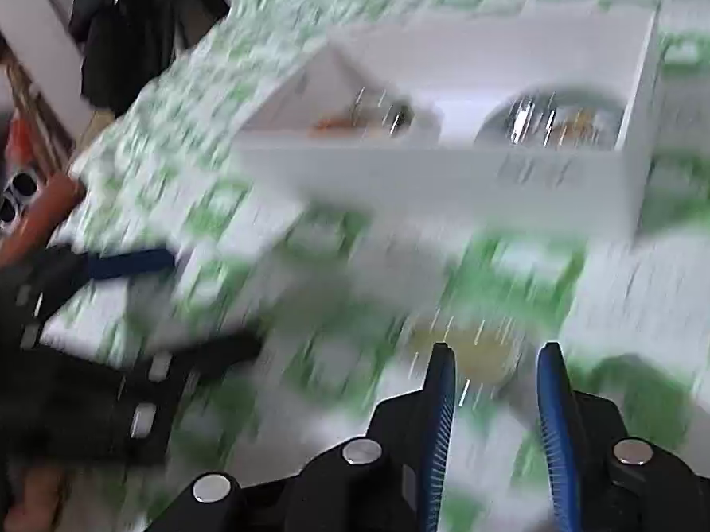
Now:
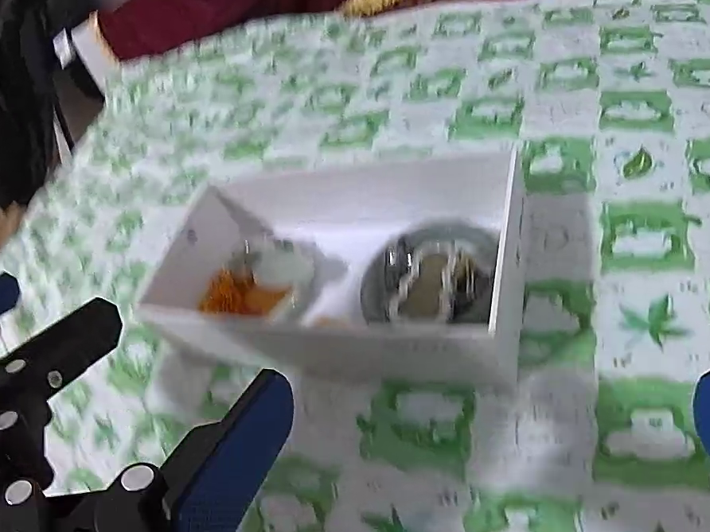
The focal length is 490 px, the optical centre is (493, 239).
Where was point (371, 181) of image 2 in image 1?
[500, 39]
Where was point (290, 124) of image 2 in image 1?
[418, 16]
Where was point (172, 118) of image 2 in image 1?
[297, 15]
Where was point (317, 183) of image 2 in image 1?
[444, 40]
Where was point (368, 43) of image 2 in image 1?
out of view
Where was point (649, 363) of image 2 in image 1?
out of view
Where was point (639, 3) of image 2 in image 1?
out of view
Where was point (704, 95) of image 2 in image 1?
out of view
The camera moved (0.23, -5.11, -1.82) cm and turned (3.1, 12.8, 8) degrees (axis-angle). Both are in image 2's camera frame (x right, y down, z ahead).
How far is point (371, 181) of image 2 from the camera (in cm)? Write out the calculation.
Same point in image 1: (500, 39)
Lens distortion: too large to triangulate
Estimated depth ≈ 23.8 cm
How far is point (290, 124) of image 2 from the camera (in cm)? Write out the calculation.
Same point in image 1: (418, 16)
Lens distortion: too large to triangulate
Estimated depth ≈ 35.4 cm
